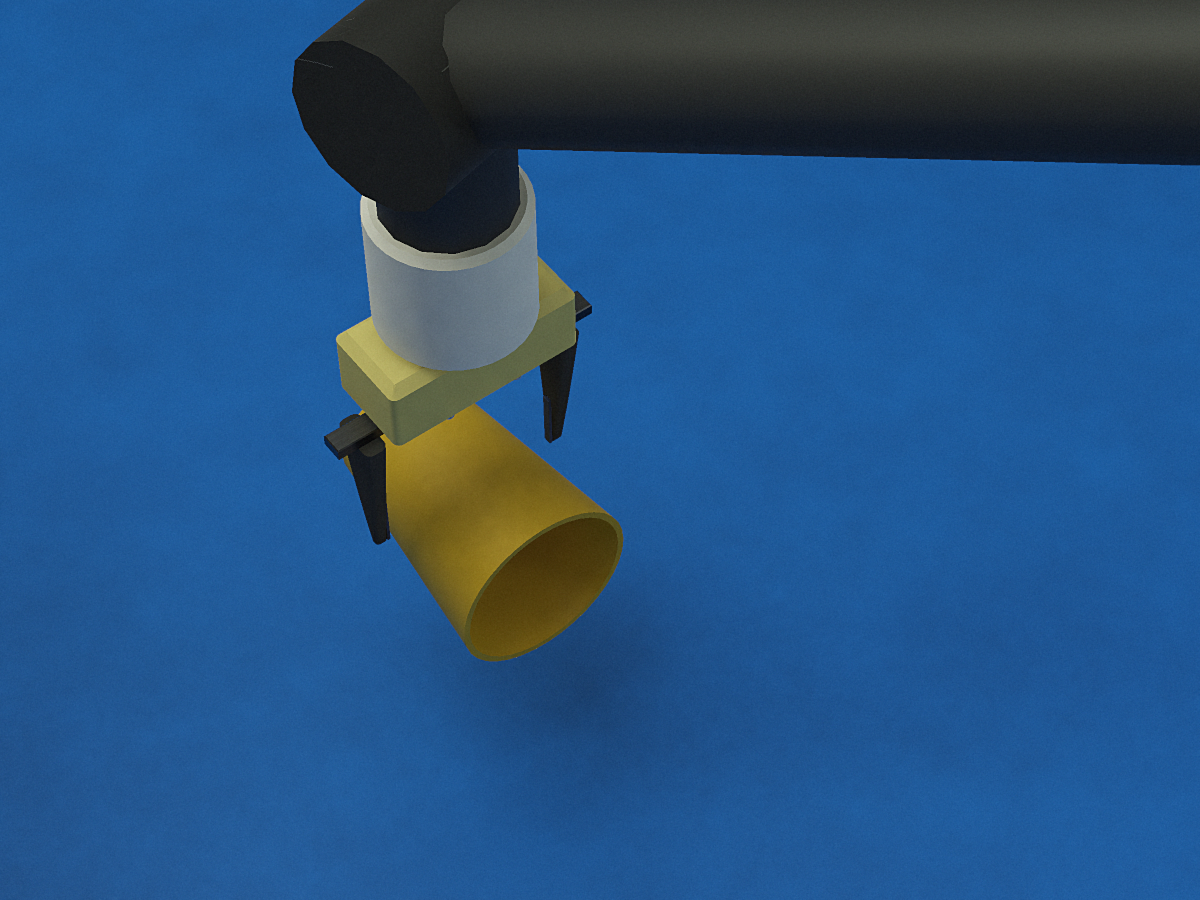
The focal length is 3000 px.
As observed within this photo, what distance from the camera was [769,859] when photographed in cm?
132.3

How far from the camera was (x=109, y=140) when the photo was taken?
169.5 centimetres

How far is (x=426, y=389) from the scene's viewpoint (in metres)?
1.19

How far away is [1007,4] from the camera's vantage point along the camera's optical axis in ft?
2.98

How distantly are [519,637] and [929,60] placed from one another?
45.8 cm

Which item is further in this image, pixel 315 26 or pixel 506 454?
pixel 315 26

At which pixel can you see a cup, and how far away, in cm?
(483, 520), 125.7 cm

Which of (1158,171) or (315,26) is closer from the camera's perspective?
(1158,171)

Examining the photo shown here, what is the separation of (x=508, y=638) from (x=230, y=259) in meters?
0.40

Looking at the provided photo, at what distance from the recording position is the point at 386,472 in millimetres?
1294

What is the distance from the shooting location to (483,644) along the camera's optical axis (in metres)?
1.29

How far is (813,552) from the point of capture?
145.1cm

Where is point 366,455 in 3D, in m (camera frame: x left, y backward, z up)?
(0.094, -1.214, -0.002)

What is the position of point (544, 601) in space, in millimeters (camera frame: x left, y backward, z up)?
(24, -1320, -67)

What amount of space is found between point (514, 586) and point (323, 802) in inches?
5.35

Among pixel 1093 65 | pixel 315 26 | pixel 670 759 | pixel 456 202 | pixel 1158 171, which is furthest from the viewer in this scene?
pixel 315 26

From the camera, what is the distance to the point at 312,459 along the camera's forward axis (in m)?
1.51

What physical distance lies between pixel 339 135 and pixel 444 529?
233 mm
